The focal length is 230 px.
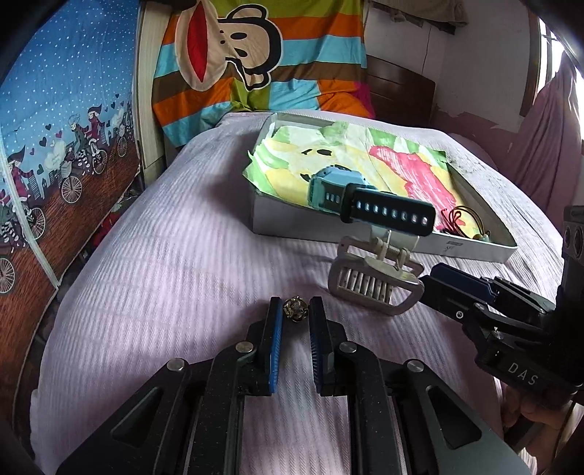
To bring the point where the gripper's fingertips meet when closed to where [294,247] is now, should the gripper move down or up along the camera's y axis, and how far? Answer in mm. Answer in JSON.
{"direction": "up", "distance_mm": 34}

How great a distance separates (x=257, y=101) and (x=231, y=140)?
0.957 metres

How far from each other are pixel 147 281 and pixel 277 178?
6.14 inches

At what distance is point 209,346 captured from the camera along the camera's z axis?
3.74 inches

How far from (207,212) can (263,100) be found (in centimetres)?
113.3

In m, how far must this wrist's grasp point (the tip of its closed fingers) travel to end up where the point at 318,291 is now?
0.020

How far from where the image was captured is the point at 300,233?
0.164m

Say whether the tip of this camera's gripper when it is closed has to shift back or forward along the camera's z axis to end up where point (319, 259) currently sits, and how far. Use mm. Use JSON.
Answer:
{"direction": "forward", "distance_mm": 30}

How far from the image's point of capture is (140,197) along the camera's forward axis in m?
0.191

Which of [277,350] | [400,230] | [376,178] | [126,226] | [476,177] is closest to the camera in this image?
[277,350]

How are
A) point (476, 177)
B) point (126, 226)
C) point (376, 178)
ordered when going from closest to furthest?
1. point (126, 226)
2. point (376, 178)
3. point (476, 177)

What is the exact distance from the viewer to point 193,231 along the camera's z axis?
141 millimetres

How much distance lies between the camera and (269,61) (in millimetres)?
996

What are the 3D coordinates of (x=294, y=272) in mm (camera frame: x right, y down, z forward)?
(1, 17, 146)

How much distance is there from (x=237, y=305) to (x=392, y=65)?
1849mm

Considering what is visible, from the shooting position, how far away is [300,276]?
0.476ft

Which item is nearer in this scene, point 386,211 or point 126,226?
point 386,211

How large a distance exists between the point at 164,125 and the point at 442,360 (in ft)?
4.611

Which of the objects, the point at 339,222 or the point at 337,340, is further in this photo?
the point at 339,222

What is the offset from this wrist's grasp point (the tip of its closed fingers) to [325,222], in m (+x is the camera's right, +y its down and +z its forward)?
(0.022, -0.051, 0.023)

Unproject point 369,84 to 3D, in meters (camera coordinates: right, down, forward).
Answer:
(0.535, -1.142, 1.211)

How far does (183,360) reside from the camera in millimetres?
66

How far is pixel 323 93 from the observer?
1.046 m

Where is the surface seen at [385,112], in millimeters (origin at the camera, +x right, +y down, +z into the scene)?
(689, -999, 1354)

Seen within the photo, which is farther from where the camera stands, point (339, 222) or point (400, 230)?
point (339, 222)

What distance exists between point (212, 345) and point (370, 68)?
1780 millimetres

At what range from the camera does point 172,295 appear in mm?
106
